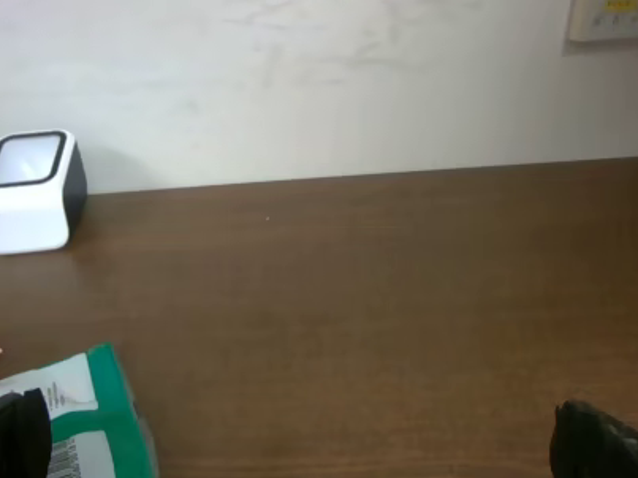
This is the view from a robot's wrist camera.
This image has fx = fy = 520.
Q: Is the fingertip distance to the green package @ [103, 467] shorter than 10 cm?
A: no
